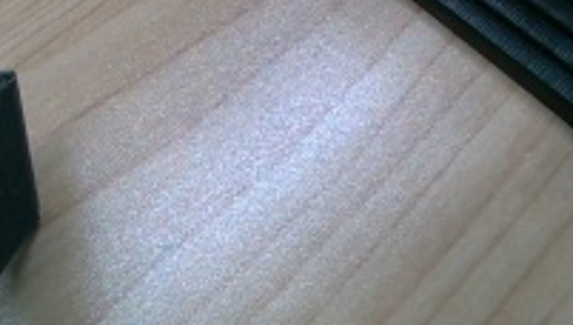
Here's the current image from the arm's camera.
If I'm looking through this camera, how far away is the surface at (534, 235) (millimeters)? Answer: 95 millimeters.
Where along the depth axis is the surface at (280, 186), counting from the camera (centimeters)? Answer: 9.7 centimeters.
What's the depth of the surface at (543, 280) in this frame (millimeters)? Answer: 93 millimeters.
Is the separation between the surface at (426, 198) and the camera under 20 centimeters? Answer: Yes.
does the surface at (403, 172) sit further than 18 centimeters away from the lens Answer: No.
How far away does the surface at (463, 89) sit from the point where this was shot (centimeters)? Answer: 10.2 centimeters.
